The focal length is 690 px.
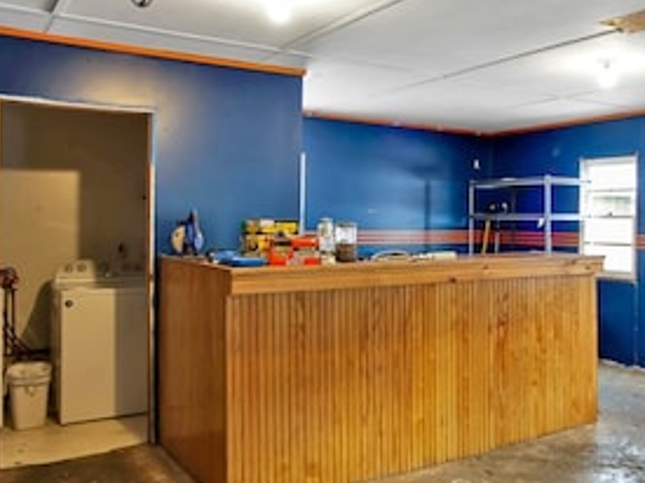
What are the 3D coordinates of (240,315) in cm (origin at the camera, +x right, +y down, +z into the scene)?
(-36, 35, 343)

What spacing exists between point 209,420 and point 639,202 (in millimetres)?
4553

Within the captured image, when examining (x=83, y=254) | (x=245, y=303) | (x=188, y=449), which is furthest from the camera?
(x=83, y=254)

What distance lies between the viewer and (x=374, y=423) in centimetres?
378

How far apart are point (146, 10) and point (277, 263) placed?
58.3 inches

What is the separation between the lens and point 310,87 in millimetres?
5835

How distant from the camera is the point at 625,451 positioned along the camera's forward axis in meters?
3.95

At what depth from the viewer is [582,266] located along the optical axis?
442 centimetres

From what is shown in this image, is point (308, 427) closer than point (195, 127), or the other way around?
point (308, 427)

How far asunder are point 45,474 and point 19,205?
229 centimetres

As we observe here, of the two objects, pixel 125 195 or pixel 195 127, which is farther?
pixel 125 195

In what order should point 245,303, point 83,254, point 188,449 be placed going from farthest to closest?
point 83,254
point 188,449
point 245,303

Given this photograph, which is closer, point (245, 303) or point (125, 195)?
point (245, 303)

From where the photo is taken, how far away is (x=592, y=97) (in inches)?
220

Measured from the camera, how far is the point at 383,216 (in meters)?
7.71

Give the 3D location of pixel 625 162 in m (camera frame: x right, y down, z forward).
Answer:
(3.03, -0.80, 6.42)

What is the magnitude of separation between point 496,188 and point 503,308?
4266 millimetres

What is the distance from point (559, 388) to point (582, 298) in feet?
2.07

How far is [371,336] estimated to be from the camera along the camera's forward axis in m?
3.75

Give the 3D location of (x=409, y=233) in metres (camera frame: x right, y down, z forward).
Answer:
(1.03, -0.09, 7.89)

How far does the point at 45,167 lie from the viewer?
579cm

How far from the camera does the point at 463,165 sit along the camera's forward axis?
8.15m

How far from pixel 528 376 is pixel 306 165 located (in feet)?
12.4
